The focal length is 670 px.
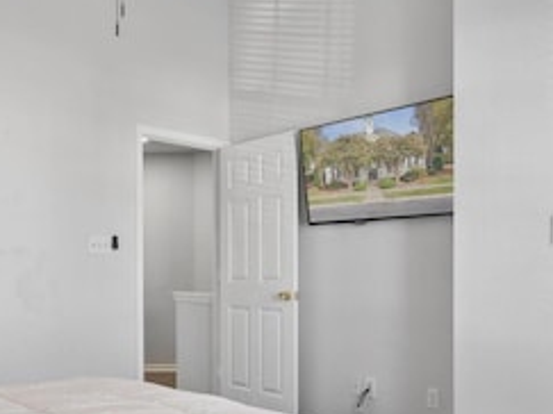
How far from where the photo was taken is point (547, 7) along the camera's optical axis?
3.19 meters

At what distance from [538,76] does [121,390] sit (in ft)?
7.53

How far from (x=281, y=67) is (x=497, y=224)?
1.90m

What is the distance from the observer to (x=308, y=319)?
4279 mm

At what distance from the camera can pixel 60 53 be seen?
367cm

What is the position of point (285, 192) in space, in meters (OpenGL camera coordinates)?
(0.04, 0.08, -4.32)

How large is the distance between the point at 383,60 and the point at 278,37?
784 millimetres

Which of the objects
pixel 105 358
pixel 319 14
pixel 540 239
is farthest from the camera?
pixel 319 14

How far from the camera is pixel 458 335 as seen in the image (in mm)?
3306

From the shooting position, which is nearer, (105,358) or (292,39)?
(105,358)

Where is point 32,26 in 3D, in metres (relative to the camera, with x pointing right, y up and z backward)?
(-1.32, 0.96, -3.56)

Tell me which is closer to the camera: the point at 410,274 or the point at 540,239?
the point at 540,239

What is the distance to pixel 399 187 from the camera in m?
3.92

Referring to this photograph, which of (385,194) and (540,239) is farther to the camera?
(385,194)

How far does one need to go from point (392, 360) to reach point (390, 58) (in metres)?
1.76

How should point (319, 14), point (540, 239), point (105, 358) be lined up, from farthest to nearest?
point (319, 14), point (105, 358), point (540, 239)

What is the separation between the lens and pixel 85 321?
3621 millimetres

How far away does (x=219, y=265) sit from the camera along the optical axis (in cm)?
465

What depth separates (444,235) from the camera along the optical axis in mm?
3775

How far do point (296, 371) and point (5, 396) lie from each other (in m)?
2.53

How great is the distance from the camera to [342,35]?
4284 mm

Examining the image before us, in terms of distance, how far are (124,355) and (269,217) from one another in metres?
1.30

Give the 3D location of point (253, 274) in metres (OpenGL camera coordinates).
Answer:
(-0.17, -0.46, -4.43)
